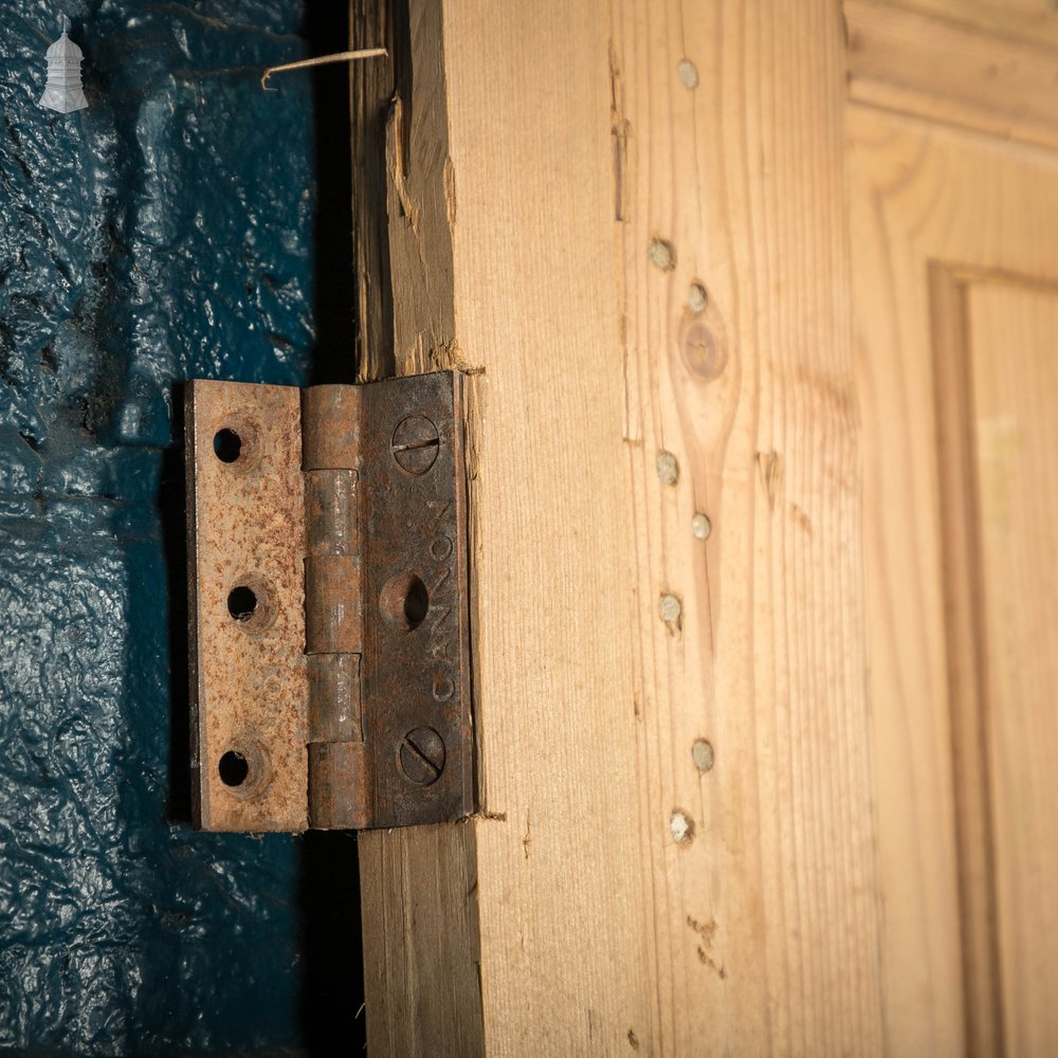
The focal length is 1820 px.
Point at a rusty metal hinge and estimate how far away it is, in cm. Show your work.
Location: (327, 604)
Endpoints: (327, 388), (330, 826)
Size in the image = √((330 - 327)² + (826 - 388)²) = 438 px
True size ≈ 7.5 cm
Distance from the camera = focal length · true size / size in the image = 1820 · 7.5 / 438 = 31.2 cm
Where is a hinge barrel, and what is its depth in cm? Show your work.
Location: (333, 607)
Endpoints: (330, 385), (340, 826)
Size in the image = √((340 - 330)² + (826 - 385)²) = 441 px
True size ≈ 7.6 cm
Distance from the camera = focal length · true size / size in the image = 1820 · 7.6 / 441 = 31.4 cm
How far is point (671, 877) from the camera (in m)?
0.32
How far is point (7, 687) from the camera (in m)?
0.31
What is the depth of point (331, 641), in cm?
31.3
